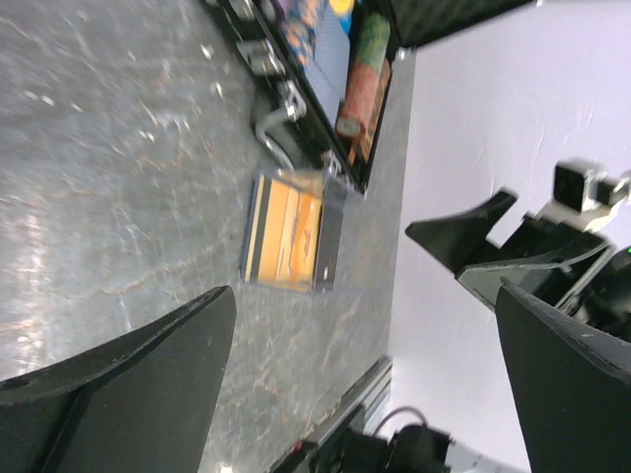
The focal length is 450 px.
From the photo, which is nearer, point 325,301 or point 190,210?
point 190,210

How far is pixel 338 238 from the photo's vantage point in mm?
556

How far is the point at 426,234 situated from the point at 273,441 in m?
0.252

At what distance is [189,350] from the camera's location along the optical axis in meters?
0.115

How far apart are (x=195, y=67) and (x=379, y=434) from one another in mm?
768

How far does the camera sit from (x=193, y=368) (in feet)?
0.383

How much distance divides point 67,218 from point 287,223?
21.7 centimetres

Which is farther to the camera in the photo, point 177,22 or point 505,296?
point 177,22

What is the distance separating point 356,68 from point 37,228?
354 mm

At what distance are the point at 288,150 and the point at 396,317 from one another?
569mm

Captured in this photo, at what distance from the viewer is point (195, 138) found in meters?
0.302

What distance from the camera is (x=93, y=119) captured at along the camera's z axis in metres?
0.234

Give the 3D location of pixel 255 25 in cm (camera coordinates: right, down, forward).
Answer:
(-3.7, -13.2, 29.0)

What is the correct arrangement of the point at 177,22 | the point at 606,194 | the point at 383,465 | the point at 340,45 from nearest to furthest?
the point at 177,22 < the point at 606,194 < the point at 340,45 < the point at 383,465

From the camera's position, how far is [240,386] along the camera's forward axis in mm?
386

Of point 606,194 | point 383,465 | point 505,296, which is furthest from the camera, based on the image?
point 383,465

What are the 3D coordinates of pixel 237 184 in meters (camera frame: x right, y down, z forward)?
(-0.058, -0.039, 0.351)

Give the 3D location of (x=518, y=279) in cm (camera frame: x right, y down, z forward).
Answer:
(15.1, 3.2, 32.2)

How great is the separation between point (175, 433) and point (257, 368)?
31.3cm

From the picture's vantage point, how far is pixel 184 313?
0.387ft

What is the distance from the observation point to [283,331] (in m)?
0.446

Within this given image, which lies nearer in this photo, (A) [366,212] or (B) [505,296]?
(B) [505,296]

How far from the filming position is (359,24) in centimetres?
48.9
